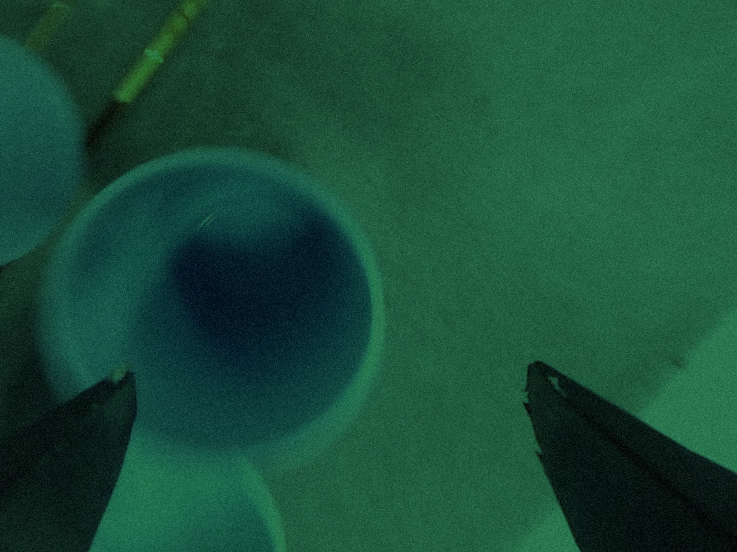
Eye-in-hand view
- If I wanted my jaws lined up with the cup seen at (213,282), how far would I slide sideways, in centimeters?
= left: 5.2
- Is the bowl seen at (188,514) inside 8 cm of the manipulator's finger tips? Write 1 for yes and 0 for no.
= 0
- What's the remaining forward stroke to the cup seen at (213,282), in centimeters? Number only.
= 12.4
